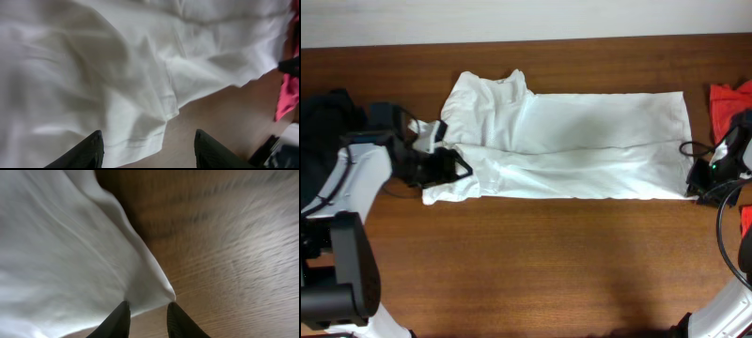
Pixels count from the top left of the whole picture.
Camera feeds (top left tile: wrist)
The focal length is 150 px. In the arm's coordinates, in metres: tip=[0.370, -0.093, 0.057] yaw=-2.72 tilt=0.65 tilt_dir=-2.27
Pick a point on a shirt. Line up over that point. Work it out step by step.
Shirt: at (139, 122)
Going straight down, the gripper lands at: (108, 105)
Error right in the picture ~ 0.036 m
Error up in the picture ~ -0.027 m
Picture right, in the arm's axes = (cos(yaw), sin(yaw)) = (cos(-2.72), sin(-2.72)) = (-0.912, -0.409)
Picture up, in the arm's axes = (-sin(yaw), cos(yaw)) = (0.409, -0.912)
Move = error right * picture right + error up * picture up = 0.036 * (-0.912, -0.409) + (-0.027) * (0.409, -0.912) = (-0.044, 0.010) m
New position = tip + move = (0.370, -0.093) + (-0.044, 0.010) = (0.326, -0.083) m
Length of the move = sqrt((-0.044)**2 + 0.010**2) = 0.045 m
Lined up before the move (within 0.02 m)? 0.045 >= 0.02, so no
